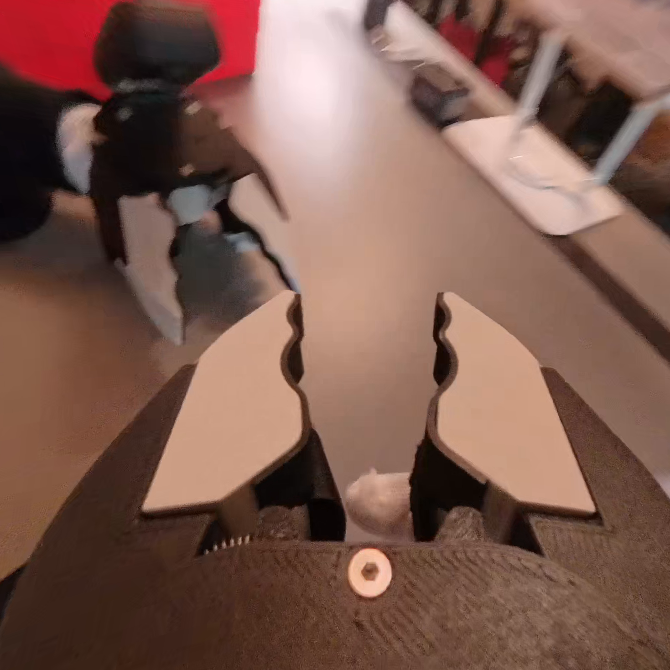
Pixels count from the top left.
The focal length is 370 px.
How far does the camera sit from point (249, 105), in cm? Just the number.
44.6
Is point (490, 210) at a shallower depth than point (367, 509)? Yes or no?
No.
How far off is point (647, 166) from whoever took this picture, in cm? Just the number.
197.0
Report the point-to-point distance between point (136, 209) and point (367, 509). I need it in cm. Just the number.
23.2
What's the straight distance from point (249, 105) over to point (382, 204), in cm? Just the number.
21.2
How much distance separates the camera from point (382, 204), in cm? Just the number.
39.4
